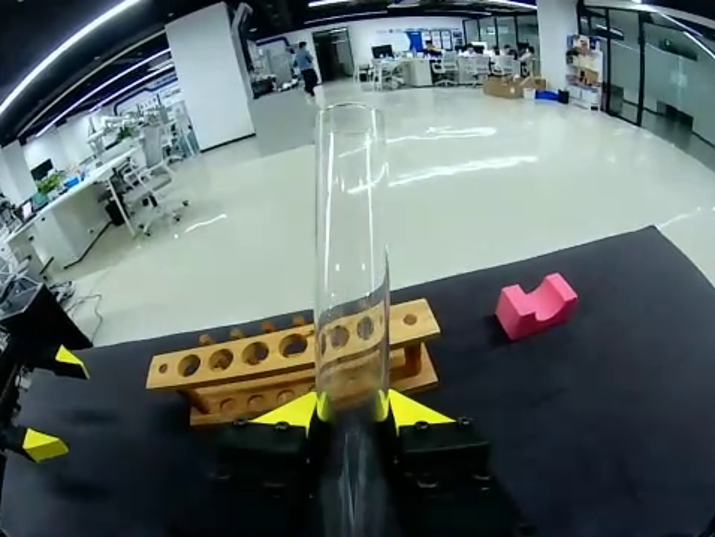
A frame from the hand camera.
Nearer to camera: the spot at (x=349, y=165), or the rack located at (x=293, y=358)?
spot at (x=349, y=165)
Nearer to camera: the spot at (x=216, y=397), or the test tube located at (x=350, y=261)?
test tube located at (x=350, y=261)
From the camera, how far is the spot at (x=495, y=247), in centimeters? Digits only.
168.9
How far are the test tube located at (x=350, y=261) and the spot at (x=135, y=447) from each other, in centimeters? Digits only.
32.6
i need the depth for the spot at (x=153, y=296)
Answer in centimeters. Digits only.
173.8
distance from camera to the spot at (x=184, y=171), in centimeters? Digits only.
385.6
